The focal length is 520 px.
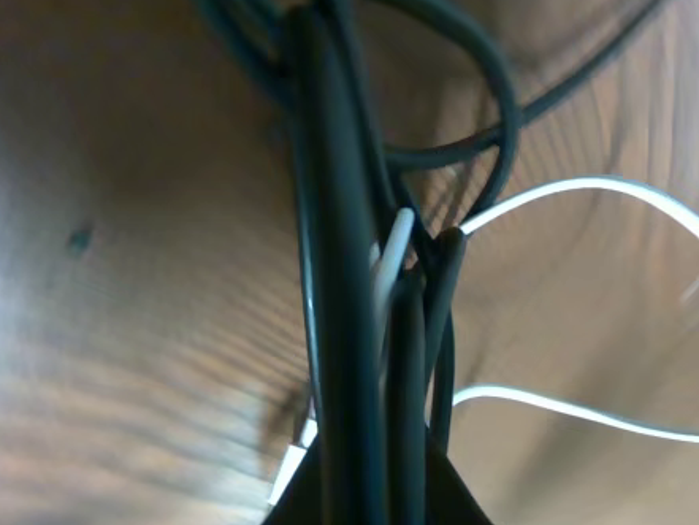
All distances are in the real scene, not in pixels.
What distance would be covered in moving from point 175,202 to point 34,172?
0.024 m

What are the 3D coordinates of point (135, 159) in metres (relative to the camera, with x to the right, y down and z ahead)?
(-0.038, -0.018, 0.093)

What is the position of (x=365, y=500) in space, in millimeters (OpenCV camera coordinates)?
(2, 28, 61)

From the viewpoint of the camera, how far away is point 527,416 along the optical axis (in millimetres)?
297

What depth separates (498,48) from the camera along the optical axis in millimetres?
122

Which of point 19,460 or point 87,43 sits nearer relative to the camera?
point 87,43

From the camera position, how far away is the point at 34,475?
0.405 ft

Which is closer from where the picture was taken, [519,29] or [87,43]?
[87,43]

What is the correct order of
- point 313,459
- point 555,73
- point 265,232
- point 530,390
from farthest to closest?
1. point 530,390
2. point 555,73
3. point 265,232
4. point 313,459

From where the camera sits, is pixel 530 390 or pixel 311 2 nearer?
pixel 311 2

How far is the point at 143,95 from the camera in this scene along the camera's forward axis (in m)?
0.087

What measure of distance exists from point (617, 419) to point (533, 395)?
21.5 centimetres

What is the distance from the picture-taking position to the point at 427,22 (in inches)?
4.26

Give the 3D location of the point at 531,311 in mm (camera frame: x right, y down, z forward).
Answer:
(79, 21, 219)

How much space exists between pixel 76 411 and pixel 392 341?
7.7cm

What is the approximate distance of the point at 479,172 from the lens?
0.145 meters

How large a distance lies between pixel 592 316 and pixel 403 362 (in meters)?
0.211

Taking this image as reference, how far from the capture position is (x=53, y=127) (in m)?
0.083

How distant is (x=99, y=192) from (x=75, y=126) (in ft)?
0.041

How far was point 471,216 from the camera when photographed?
154mm

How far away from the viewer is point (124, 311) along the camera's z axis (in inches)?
4.33

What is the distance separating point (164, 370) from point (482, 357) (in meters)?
0.138

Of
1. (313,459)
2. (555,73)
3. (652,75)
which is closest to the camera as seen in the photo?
(313,459)
